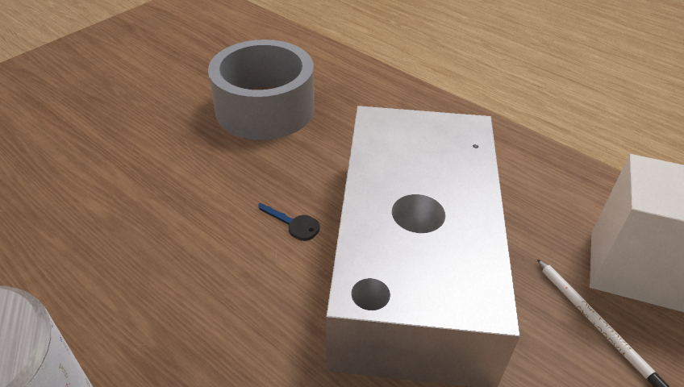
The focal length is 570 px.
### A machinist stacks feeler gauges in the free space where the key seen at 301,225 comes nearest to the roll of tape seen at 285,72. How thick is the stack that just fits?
84 millimeters.

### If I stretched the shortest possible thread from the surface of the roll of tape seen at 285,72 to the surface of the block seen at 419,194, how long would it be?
69 millimeters.

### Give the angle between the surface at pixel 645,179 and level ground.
0°.

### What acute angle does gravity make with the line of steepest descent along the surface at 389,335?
0°.

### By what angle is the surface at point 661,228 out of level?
90°.

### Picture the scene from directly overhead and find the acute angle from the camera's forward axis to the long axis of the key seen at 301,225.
58°.

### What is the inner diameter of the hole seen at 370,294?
23 millimeters.

